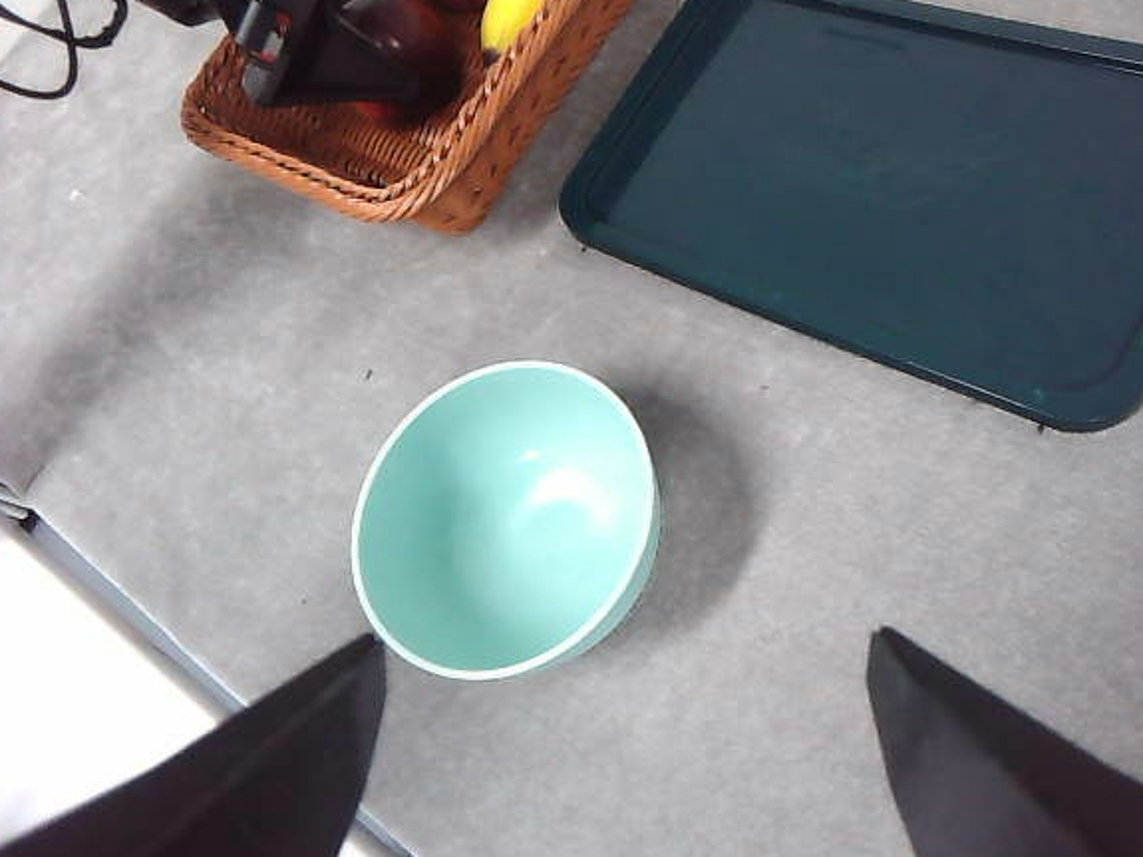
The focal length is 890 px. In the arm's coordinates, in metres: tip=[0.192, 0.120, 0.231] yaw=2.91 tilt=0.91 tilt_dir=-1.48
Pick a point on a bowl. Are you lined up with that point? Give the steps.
Bowl: at (505, 531)
Where the gripper would land, going straight down: (856, 806)
Gap right in the picture ≈ -0.128 m
Gap up in the picture ≈ 0.106 m
Picture right, in the arm's axes = (cos(yaw), sin(yaw)) = (cos(2.91), sin(2.91)) = (-0.973, 0.230)
Picture up, in the arm's axes = (-sin(yaw), cos(yaw)) = (-0.230, -0.973)
Move = gap right × picture right + gap up × picture up = -0.128 × (-0.973, 0.230) + 0.106 × (-0.230, -0.973) = (0.100, -0.133) m
New position = tip + move = (0.192, 0.120) + (0.100, -0.133) = (0.292, -0.013) m
Length of the move = √(0.100² + (-0.133)²) = 0.166 m
Lined up (within 0.02 m)? 0.166 ≥ 0.02, so no
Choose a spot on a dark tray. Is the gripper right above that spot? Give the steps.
Dark tray: at (982, 203)
Where the gripper would land, going straight down: (856, 806)
Gap right in the picture ≈ 0.075 m
Gap up in the picture ≈ 0.220 m
Picture right, in the arm's axes = (cos(yaw), sin(yaw)) = (cos(2.91), sin(2.91)) = (-0.973, 0.230)
Picture up, in the arm's axes = (-sin(yaw), cos(yaw)) = (-0.230, -0.973)
Move = gap right × picture right + gap up × picture up = 0.075 × (-0.973, 0.230) + 0.220 × (-0.230, -0.973) = (-0.124, -0.197) m
New position = tip + move = (0.192, 0.120) + (-0.124, -0.197) = (0.068, -0.077) m
Length of the move = √((-0.124)² + (-0.197)²) = 0.233 m
Lined up (within 0.02 m)? 0.233 ≥ 0.02, so no
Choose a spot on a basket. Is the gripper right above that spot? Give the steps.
Basket: at (436, 173)
Where the gripper would land, going straight down: (856, 806)
Gap right in the picture ≈ -0.140 m
Gap up in the picture ≈ 0.249 m
Picture right, in the arm's axes = (cos(yaw), sin(yaw)) = (cos(2.91), sin(2.91)) = (-0.973, 0.230)
Picture up, in the arm's axes = (-sin(yaw), cos(yaw)) = (-0.230, -0.973)
Move = gap right × picture right + gap up × picture up = -0.140 × (-0.973, 0.230) + 0.249 × (-0.230, -0.973) = (0.079, -0.274) m
New position = tip + move = (0.192, 0.120) + (0.079, -0.274) = (0.271, -0.154) m
Length of the move = √(0.079² + (-0.274)²) = 0.285 m
Lined up (within 0.02 m)? 0.285 ≥ 0.02, so no
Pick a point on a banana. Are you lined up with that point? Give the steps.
Banana: at (511, 18)
Where the gripper would land, going straight down: (856, 806)
Gap right in the picture ≈ -0.112 m
Gap up in the picture ≈ 0.341 m
Picture right, in the arm's axes = (cos(yaw), sin(yaw)) = (cos(2.91), sin(2.91)) = (-0.973, 0.230)
Picture up, in the arm's axes = (-sin(yaw), cos(yaw)) = (-0.230, -0.973)
Move = gap right × picture right + gap up × picture up = -0.112 × (-0.973, 0.230) + 0.341 × (-0.230, -0.973) = (0.031, -0.358) m
New position = tip + move = (0.192, 0.120) + (0.031, -0.358) = (0.223, -0.238) m
Length of the move = √(0.031² + (-0.358)²) = 0.359 m
Lined up (within 0.02 m)? 0.359 ≥ 0.02, so no
